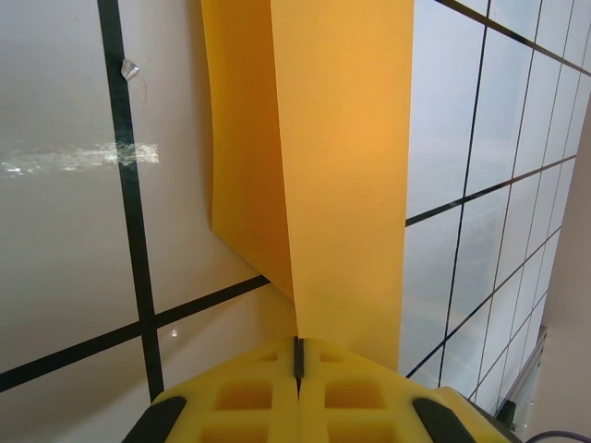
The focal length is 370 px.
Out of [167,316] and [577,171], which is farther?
[577,171]

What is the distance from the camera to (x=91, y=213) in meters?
0.076

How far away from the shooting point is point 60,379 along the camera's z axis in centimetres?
7.8

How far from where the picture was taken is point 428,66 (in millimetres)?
162

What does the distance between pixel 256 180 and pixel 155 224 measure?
0.088ft

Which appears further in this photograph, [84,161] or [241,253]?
[241,253]

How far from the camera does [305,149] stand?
0.314 ft

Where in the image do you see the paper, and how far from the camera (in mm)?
(341,166), 107 mm

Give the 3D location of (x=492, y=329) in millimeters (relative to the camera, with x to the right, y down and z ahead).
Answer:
(191, 101, 349)

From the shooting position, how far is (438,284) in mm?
224

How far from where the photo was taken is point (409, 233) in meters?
0.182

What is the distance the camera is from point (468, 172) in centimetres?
22.3

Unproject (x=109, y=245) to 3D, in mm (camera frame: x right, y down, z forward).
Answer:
(-41, 5, 80)

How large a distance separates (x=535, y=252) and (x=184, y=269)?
451 millimetres

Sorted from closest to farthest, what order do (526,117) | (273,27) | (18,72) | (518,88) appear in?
1. (18,72)
2. (273,27)
3. (518,88)
4. (526,117)

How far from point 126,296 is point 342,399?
0.175 feet

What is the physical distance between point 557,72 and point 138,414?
1.346 feet

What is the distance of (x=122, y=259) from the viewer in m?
0.083
